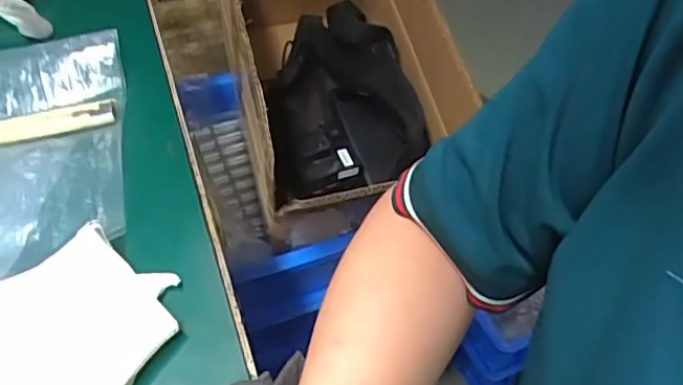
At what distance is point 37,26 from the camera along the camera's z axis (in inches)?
17.30

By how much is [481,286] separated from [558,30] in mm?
126

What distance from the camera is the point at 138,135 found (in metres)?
0.381

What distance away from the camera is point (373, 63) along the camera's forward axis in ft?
2.339

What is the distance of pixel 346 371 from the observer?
267 mm

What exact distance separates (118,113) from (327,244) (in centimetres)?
26.8

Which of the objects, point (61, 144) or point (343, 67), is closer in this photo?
point (61, 144)

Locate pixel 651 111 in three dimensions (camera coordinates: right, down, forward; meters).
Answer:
(0.107, -0.028, 0.210)

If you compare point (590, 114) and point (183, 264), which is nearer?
point (590, 114)

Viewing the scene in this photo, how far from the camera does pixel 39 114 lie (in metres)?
0.393

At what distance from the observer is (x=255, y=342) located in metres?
0.658

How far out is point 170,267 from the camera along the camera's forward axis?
0.333 meters

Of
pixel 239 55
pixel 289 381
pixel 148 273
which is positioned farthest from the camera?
pixel 239 55

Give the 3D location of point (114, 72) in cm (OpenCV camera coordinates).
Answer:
(-15.0, -7.9, 40.9)

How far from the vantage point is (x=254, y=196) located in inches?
27.07

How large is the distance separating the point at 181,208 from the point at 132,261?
0.137 ft

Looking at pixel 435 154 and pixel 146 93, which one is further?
pixel 146 93

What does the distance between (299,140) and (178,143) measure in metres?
0.279

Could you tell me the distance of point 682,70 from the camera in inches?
7.86

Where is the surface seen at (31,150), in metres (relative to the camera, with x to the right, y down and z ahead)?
(-0.191, -0.026, 0.383)

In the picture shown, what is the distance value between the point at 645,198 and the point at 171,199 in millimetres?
254

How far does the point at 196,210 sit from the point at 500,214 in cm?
17.4

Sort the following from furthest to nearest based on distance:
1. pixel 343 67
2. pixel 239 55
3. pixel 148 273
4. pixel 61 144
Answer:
pixel 343 67
pixel 239 55
pixel 61 144
pixel 148 273
